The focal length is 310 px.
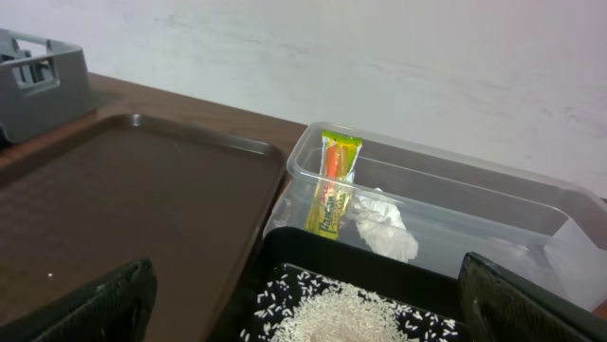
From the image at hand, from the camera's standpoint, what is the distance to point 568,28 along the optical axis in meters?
0.452

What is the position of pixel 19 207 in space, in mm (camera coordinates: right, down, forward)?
(-291, 39, 315)

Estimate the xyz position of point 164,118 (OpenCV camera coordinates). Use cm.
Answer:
(-22.8, -8.6, 51.3)

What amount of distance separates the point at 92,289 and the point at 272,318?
207 millimetres

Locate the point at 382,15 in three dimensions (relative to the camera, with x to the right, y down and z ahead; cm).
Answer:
(13.4, -25.1, 50.0)

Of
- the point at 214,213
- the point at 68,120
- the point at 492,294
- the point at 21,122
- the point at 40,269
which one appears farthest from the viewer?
the point at 68,120

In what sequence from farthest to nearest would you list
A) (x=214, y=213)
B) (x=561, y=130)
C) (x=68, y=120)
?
(x=561, y=130) → (x=68, y=120) → (x=214, y=213)

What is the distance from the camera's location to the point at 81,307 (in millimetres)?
65

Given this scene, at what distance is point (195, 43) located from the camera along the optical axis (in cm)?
59.2

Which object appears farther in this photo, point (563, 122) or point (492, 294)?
point (563, 122)

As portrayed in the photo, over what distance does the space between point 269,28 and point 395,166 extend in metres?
0.338

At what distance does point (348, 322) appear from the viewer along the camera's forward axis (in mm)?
260

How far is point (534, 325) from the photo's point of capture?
0.214ft

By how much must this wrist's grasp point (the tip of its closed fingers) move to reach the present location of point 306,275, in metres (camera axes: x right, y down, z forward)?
(0.006, 0.067, 0.202)

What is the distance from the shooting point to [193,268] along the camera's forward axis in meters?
0.288

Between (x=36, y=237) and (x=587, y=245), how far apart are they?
55.0cm

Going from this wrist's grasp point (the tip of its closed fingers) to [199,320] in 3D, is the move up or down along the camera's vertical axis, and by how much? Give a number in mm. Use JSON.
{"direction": "down", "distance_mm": 87}

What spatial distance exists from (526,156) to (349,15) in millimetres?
400

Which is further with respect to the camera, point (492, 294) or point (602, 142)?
point (602, 142)

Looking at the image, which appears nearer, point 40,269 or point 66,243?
point 40,269

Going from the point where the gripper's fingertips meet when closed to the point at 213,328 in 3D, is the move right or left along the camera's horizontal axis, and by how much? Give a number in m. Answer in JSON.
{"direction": "left", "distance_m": 0.060}

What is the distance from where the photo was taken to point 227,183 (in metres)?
0.410

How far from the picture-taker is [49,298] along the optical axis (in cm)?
24.1

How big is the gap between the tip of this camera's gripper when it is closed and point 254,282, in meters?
0.189

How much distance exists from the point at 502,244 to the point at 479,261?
12.42 inches

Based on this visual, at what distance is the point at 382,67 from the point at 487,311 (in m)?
0.510

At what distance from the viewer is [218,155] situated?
465mm
